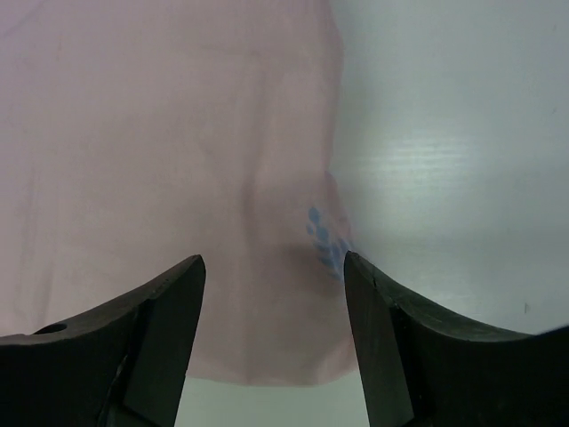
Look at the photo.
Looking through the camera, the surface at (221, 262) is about 246 mm away.
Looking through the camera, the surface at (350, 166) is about 238 mm away.
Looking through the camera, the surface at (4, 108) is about 268 mm away.
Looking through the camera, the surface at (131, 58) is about 251 mm away.
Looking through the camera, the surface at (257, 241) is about 240 mm away.
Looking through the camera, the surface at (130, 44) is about 250 mm away.
